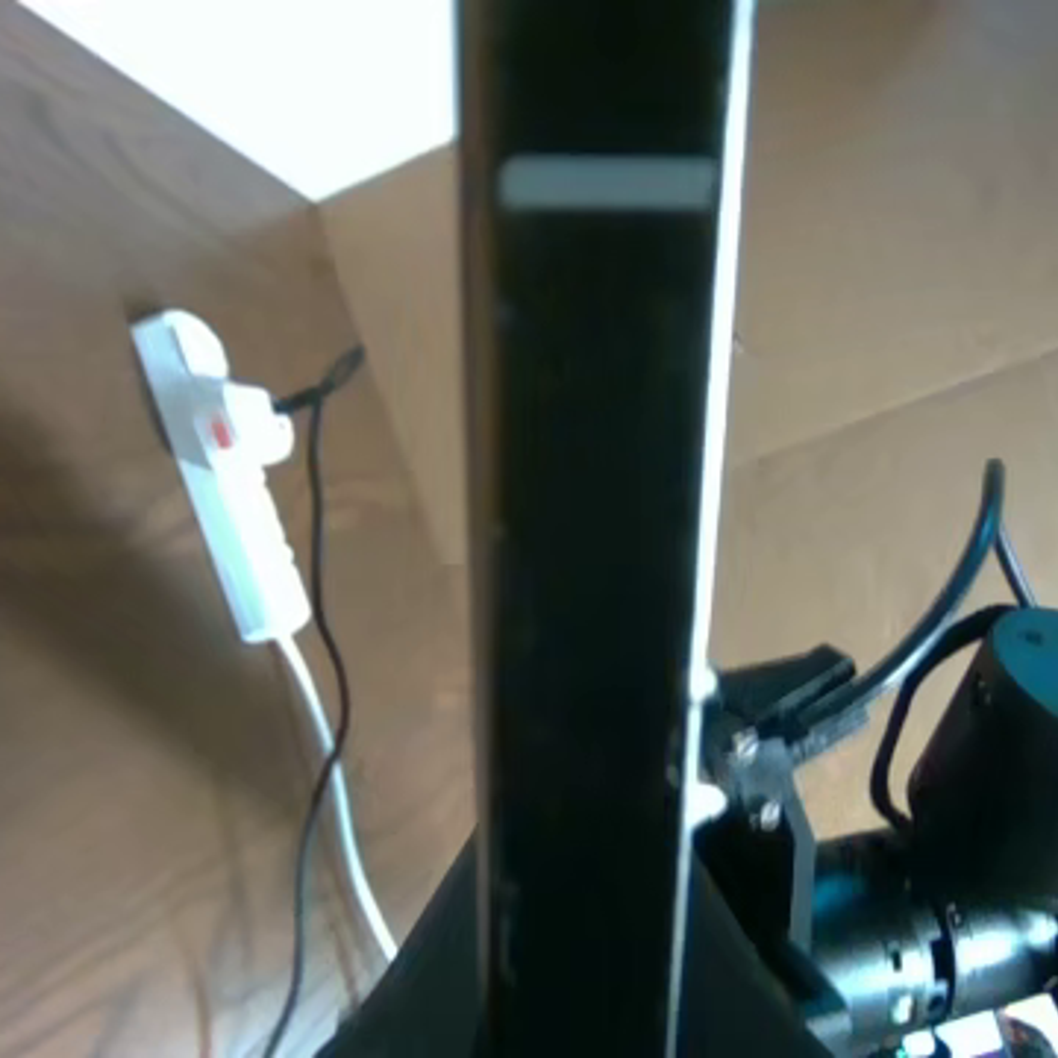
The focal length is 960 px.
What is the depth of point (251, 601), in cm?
57.8
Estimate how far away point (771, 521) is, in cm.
93.7
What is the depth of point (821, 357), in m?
0.914
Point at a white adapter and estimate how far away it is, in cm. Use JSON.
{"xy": [227, 427], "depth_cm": 55.8}
